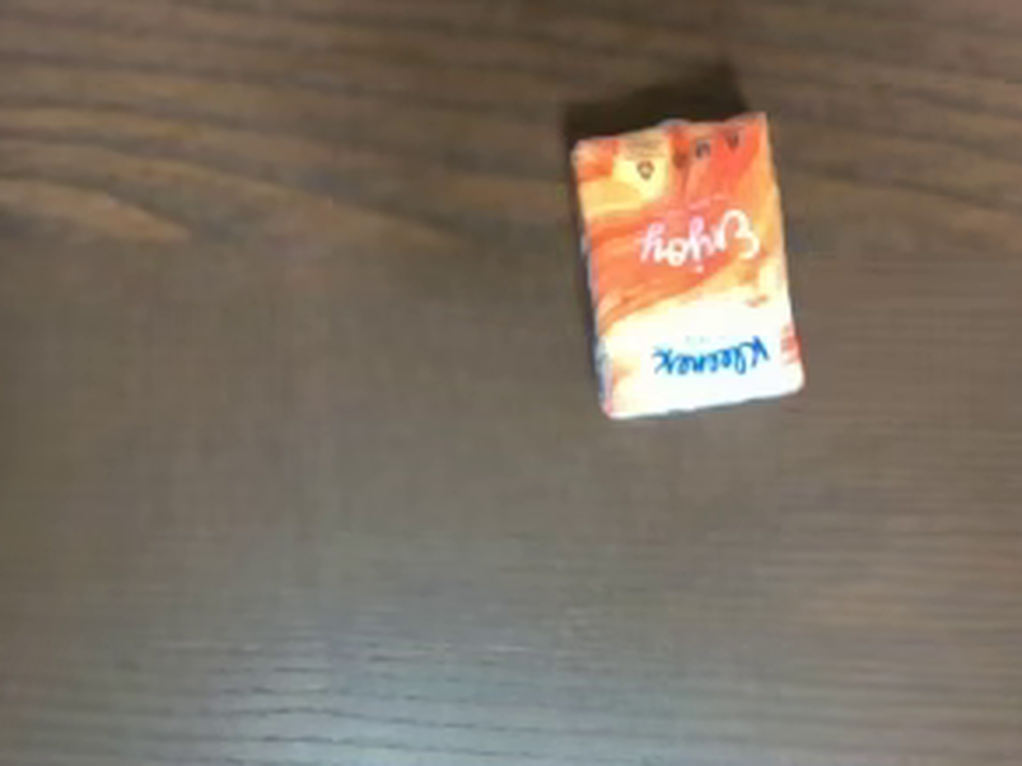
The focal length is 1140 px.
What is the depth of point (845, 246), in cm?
32.7
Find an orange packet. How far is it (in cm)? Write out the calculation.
Pixel: (677, 180)
Endpoints: (666, 123), (704, 407)
Span in the image = √((704 − 666)² + (407 − 123)²) = 287 px
Physical span ≈ 7.6 cm
Depth = focal length × physical span / span in the image = 1140 × 7.6 / 287 = 30.2 cm
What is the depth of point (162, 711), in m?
0.321
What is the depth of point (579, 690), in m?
0.327
